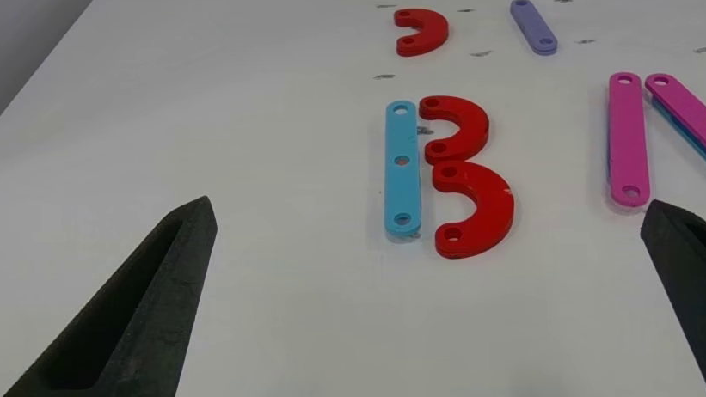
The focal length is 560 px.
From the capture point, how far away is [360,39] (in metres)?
0.473

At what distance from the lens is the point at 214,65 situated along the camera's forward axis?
0.476 m

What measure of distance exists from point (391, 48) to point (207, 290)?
0.257 metres

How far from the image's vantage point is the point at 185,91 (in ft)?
1.480

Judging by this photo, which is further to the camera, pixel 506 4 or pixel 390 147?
pixel 506 4

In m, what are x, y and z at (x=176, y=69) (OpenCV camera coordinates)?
(-0.147, -0.108, 0.483)

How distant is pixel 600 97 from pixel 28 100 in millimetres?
448

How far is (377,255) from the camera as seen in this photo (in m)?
0.296

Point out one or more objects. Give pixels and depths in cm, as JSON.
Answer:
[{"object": "spare red curve", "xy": [438, 31], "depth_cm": 45.1}]

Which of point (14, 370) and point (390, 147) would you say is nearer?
point (14, 370)

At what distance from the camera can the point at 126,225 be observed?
34.3 cm

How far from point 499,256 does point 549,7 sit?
0.285 m

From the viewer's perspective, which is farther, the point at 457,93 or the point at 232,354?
the point at 457,93

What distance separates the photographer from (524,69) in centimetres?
40.5

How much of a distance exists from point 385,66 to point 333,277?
0.681ft

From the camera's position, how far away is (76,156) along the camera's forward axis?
40.7cm

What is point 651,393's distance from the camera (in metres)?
0.218

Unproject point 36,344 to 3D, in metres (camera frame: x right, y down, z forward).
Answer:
(-0.160, 0.075, 0.287)
